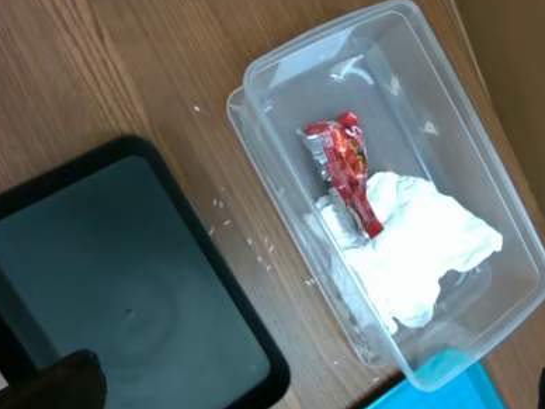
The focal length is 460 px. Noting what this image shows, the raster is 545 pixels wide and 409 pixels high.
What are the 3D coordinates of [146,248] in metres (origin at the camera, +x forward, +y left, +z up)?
(0.434, 0.114, -0.040)

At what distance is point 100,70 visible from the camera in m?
0.45

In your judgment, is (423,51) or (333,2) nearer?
(423,51)

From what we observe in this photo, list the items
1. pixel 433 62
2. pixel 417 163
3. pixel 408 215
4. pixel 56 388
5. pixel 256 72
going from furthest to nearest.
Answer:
pixel 417 163 > pixel 408 215 > pixel 433 62 > pixel 256 72 > pixel 56 388

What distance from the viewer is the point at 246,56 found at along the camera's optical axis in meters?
0.48

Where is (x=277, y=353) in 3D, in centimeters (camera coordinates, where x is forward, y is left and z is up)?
(45.1, -0.6, -14.7)

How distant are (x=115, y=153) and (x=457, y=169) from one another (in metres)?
0.34

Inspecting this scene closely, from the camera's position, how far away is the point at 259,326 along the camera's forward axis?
45.0 cm

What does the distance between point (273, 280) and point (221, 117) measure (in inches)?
6.72

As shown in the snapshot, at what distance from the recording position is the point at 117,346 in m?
0.42

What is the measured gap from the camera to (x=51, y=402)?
0.266ft

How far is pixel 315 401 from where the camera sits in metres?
0.46

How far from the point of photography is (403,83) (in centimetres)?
48.3

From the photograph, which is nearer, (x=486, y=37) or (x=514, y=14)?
(x=514, y=14)

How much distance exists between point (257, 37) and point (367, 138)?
6.18 inches

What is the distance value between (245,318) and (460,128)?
0.919ft

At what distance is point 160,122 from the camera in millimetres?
453

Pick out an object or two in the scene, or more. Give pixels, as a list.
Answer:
- clear tub [281, 73]
